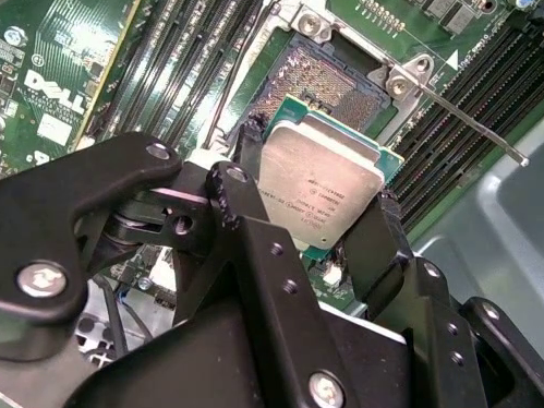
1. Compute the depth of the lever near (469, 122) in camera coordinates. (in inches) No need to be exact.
7in
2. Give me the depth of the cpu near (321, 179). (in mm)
144mm
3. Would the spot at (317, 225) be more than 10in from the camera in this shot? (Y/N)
N
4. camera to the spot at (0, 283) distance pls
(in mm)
58mm
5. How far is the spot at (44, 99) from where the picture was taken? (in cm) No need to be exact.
19cm
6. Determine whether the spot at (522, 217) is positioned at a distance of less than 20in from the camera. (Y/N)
Y
